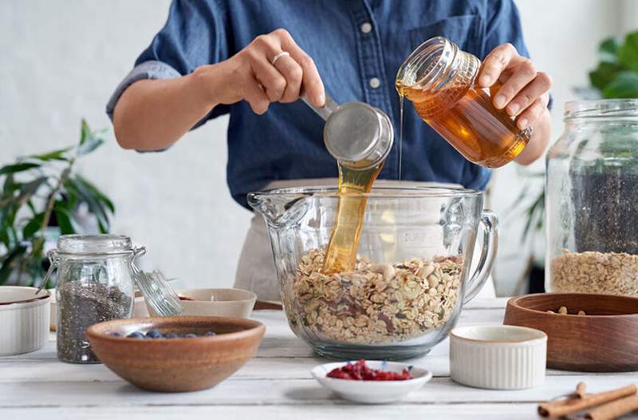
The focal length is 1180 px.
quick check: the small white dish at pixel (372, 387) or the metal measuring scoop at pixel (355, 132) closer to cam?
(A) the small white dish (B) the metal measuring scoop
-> A
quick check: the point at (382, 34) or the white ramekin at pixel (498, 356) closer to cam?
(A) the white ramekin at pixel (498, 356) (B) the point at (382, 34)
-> A
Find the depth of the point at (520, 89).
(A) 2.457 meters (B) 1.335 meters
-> B
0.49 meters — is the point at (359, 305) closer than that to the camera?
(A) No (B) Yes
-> A
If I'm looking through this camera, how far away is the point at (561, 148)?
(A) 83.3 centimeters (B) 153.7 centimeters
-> B
